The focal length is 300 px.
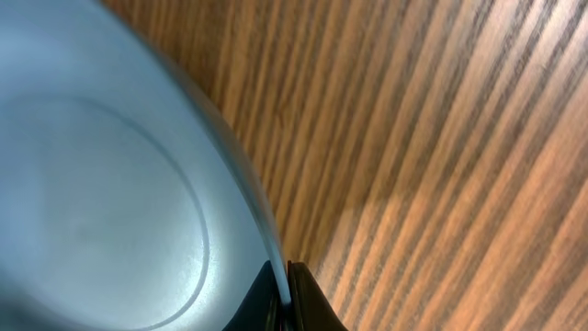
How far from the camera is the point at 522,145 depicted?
9.7 centimetres

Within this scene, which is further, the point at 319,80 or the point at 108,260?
the point at 108,260

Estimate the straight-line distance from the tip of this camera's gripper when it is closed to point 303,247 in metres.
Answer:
0.025

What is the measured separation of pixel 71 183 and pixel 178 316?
68 millimetres

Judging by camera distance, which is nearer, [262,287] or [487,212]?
[262,287]

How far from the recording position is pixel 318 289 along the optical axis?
2.85 inches

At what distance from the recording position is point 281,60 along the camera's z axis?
100 millimetres

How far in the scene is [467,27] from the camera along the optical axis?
0.293 ft

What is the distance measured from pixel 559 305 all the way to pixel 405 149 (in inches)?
3.33

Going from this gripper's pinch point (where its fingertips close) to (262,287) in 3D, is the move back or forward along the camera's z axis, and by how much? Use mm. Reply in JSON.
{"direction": "back", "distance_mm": 22}

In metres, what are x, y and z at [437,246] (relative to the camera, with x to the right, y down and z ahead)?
(0.055, 0.031, 0.111)

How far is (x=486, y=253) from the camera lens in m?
0.109

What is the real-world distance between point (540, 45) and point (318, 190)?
8.2 centimetres

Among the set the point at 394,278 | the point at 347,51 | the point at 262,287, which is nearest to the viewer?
the point at 262,287

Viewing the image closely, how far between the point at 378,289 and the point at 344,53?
9.2 centimetres

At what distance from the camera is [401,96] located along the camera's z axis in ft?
0.321

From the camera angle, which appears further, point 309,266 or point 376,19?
point 309,266

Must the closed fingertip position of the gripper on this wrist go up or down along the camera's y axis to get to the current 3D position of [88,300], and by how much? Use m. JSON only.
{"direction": "down", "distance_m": 0.025}

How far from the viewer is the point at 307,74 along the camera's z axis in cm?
10.0

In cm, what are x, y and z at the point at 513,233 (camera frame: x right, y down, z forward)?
(7.9, 2.5, 10.6)

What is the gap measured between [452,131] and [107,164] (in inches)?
4.81

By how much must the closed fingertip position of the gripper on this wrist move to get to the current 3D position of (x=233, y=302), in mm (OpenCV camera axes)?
(-22, 19, 21)

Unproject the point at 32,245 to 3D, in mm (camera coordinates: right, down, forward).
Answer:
(-110, 34, 126)

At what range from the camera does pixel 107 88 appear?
0.329 ft

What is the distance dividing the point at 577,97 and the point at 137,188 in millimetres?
149

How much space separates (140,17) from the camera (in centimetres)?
10.3

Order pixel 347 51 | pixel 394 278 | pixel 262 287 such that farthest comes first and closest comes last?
pixel 394 278 > pixel 347 51 > pixel 262 287
